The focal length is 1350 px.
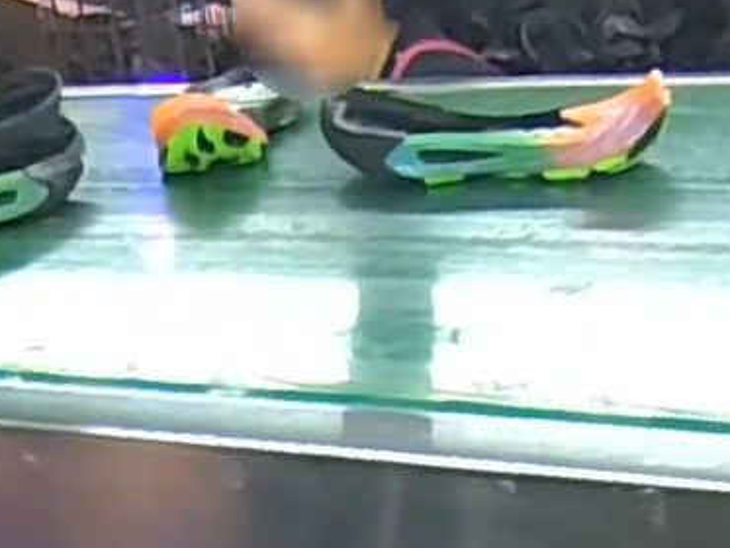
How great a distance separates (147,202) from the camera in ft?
3.32

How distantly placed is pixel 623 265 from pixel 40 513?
555mm

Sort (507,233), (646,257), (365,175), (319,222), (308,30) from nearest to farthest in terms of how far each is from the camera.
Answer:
(646,257) < (507,233) < (319,222) < (365,175) < (308,30)

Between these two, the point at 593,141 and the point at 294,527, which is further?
the point at 294,527

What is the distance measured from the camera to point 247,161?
3.310 feet

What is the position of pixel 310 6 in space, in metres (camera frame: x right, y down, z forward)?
(-0.071, -0.352, 1.785)

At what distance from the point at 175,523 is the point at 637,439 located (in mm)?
656

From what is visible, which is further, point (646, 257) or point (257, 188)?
point (257, 188)

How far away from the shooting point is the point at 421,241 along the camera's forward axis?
0.78 meters

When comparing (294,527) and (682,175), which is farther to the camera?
(294,527)

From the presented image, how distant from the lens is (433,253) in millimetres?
766

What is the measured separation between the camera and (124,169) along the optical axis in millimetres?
1053

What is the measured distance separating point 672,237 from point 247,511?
500mm

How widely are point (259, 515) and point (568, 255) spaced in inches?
17.91

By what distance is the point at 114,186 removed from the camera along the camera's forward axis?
102.6 cm

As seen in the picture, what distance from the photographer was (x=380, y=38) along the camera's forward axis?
71.89 inches

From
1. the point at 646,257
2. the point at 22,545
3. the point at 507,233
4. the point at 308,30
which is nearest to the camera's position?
the point at 646,257

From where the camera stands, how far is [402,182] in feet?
3.02

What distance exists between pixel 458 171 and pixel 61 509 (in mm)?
422

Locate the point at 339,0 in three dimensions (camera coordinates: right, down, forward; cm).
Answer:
(-3.3, -36.0, 178.4)

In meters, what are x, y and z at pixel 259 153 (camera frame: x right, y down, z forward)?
(-0.078, -0.090, 1.013)

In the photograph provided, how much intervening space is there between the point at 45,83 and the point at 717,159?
25.17 inches

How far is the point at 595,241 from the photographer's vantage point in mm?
743
